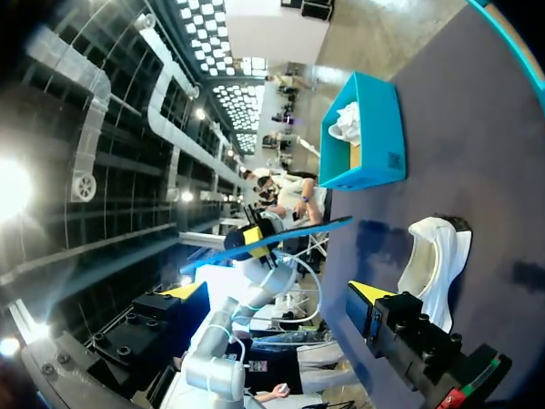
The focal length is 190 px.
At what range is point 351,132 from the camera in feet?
1.916

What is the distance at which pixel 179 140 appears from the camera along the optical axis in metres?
5.943

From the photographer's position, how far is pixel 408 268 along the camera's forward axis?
25.6 cm

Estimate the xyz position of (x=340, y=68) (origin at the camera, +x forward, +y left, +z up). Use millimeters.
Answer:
(2788, -1251, 2587)

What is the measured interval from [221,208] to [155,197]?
10.455 ft

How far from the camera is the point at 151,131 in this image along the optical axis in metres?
4.569

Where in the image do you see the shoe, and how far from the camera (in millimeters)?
(439, 259), 194 millimeters

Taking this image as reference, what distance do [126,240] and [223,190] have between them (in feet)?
15.991

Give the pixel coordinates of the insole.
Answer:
(275, 240)

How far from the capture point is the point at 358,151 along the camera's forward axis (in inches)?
26.61

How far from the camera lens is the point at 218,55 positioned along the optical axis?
5.133 m

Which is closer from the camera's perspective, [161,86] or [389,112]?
[389,112]

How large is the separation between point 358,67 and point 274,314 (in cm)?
505.5

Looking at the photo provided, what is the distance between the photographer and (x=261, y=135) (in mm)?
7673

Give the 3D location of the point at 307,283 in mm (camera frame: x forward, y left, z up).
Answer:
(4287, -828, -1902)

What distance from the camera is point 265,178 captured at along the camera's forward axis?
9.917 feet

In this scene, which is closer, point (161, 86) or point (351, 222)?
point (351, 222)

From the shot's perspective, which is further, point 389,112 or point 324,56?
point 324,56

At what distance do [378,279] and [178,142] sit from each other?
22.841 feet
